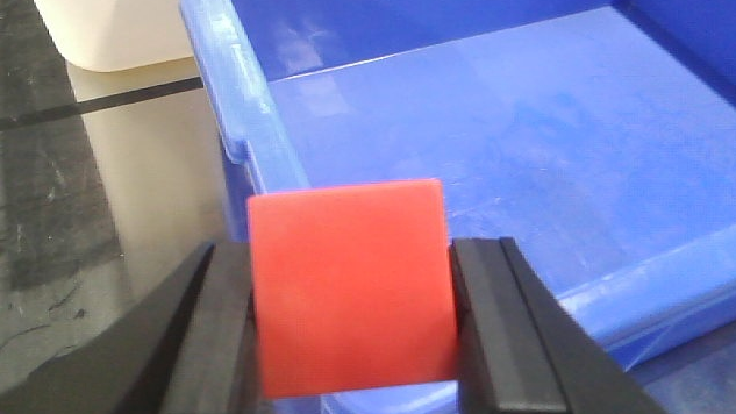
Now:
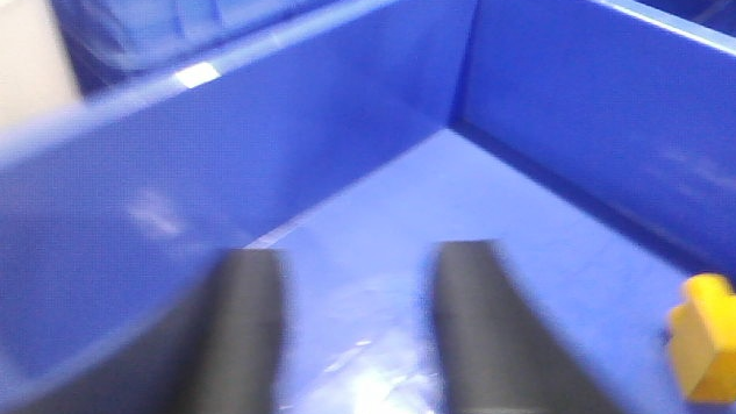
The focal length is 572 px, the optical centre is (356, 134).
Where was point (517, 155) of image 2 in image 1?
[676, 41]
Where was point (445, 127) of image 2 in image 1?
[609, 4]
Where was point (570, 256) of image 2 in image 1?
[698, 128]
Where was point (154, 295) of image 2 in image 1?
[330, 55]
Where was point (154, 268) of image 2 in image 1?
[336, 30]
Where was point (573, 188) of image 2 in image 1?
[723, 80]
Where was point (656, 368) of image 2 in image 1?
out of view
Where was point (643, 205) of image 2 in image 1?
out of view
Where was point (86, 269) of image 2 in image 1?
[293, 7]
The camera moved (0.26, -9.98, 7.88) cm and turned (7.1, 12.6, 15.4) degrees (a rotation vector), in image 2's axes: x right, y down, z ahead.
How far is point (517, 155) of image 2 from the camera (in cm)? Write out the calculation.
In image 1: (676, 41)
Lens distortion: small
Without the rotation = (676, 41) rotated by (-7.1, -12.6, -15.4) degrees = (501, 60)
Parallax in y = 60 - 155 = -95 px
Pixels from centre = 60 - 134 = -74 px
Depth = (focal length × move down - pixels from centre × move ahead) / parallax = (572 × (-9.98) - (-74) × 7.88) / (-95) = (-5708.56 - (-583.12)) / (-95) = -5125.44 / (-95) = 54.0 cm
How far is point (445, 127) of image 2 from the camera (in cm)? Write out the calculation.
In image 1: (609, 4)
Lens distortion: small
Without the rotation = (609, 4) rotated by (-7.1, -12.6, -15.4) degrees = (437, 41)
Parallax in y = 41 - 127 = -86 px
Pixels from centre = 41 - 134 = -93 px
Depth = (focal length × move down - pixels from centre × move ahead) / parallax = (572 × (-9.98) - (-93) × 7.88) / (-86) = (-5708.56 - (-732.84)) / (-86) = -4975.72 / (-86) = 57.9 cm
